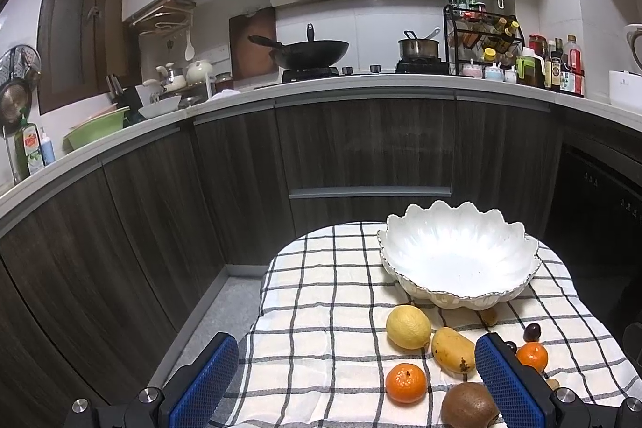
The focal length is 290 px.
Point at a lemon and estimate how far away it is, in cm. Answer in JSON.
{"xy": [407, 326], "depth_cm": 34.8}
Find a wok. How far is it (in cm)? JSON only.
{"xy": [306, 55], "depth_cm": 89.2}
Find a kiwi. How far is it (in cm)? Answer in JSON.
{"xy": [470, 410], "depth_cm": 24.0}
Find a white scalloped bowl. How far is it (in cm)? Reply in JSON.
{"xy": [452, 257], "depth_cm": 52.6}
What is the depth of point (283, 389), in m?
0.323
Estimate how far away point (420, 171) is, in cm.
94.0
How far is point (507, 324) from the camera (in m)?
0.383
